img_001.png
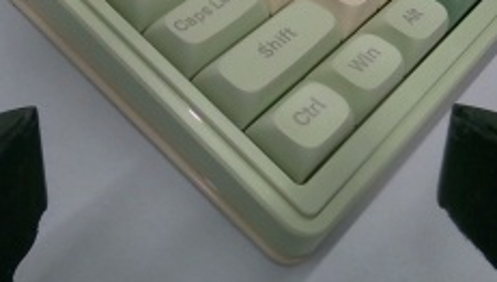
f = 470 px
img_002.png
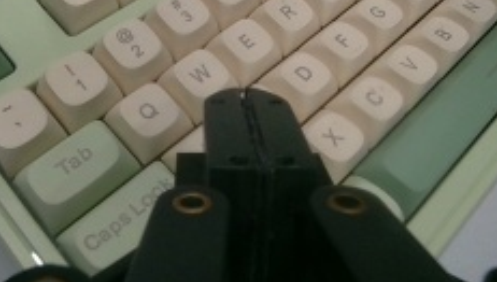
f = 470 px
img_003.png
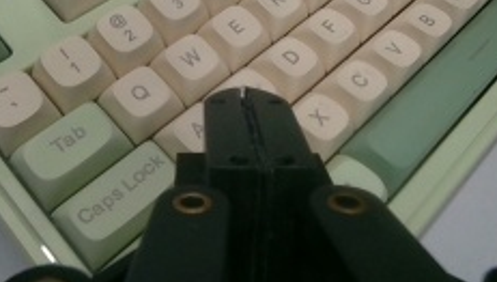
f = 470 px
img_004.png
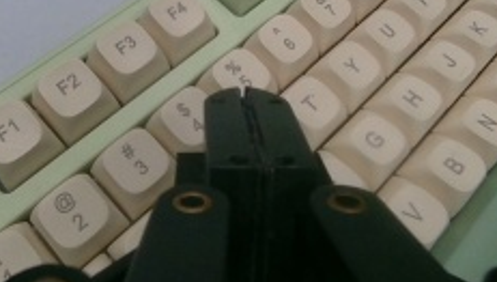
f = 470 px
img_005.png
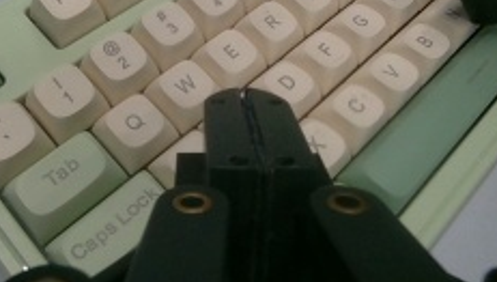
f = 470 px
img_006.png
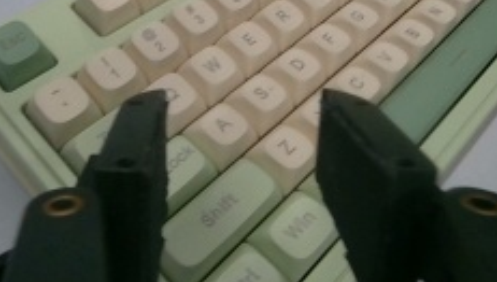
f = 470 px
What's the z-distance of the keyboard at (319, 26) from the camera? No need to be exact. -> About 18 cm from the camera.
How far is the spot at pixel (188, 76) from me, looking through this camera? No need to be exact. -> 16 cm, roughly.
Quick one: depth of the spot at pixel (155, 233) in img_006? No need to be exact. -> Approximately 8 cm.
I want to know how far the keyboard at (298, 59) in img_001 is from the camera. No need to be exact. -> It's 12 cm away.
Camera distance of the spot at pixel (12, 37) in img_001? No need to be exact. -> 14 cm from the camera.
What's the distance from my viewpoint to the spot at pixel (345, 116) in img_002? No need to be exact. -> Roughly 13 cm.
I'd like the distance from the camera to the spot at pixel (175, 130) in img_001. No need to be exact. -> It's roughly 12 cm from the lens.
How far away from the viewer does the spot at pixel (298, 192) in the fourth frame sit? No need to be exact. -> 8 cm from the camera.
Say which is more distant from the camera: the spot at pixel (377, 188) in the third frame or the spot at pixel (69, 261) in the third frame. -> My answer is the spot at pixel (377, 188) in the third frame.
